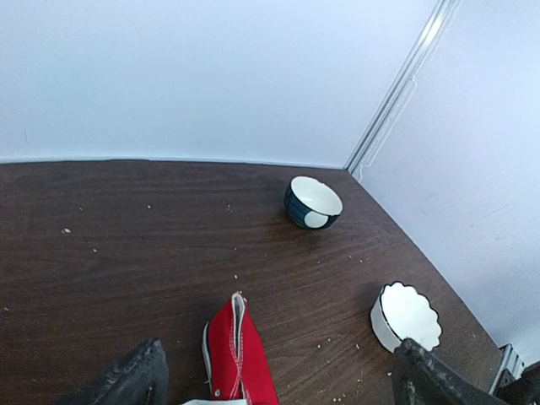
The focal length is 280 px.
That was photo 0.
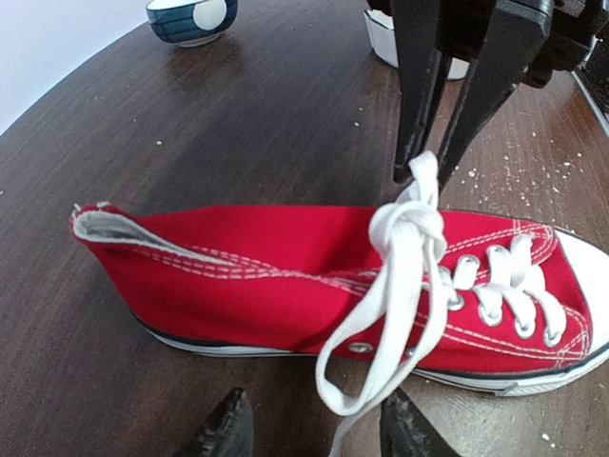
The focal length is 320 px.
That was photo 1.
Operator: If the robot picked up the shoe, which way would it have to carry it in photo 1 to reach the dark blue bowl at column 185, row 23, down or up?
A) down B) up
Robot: B) up
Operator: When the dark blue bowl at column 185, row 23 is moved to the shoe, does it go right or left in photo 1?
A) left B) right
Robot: B) right
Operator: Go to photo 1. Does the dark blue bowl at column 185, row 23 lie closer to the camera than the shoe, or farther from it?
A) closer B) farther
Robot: B) farther
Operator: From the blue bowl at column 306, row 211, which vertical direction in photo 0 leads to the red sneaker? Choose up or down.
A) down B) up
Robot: A) down
